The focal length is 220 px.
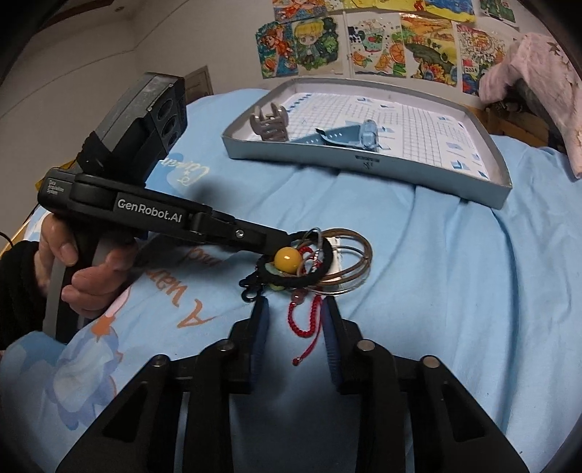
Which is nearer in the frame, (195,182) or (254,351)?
(254,351)

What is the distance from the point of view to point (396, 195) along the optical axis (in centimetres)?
18.7

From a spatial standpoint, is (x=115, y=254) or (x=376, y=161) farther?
(x=376, y=161)

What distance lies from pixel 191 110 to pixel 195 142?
15.2cm

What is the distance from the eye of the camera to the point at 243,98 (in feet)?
1.168

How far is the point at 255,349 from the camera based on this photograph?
0.260 ft

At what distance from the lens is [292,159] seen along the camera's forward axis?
233 mm

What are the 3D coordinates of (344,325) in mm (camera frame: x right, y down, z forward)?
(22, 35, 92)

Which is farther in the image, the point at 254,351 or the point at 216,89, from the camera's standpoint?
the point at 216,89

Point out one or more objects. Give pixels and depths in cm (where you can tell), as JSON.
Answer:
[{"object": "red string bracelet", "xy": [306, 317]}, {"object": "grey tray", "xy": [364, 167], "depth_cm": 20.6}, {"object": "yellow bead", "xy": [287, 258], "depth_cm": 13.2}, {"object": "black braided cord", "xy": [302, 280]}, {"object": "pink floral cloth", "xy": [535, 80]}, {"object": "blue watch", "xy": [349, 136], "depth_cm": 22.7}]

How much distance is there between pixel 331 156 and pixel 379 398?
210 mm

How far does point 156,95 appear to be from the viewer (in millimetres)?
88

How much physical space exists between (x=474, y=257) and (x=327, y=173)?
0.538ft

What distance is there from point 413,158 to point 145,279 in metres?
0.286

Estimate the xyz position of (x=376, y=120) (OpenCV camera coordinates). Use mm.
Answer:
(120, -180, 272)

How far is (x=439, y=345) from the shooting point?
0.077m

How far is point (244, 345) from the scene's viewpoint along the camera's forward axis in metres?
0.078

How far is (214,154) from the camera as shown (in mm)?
281
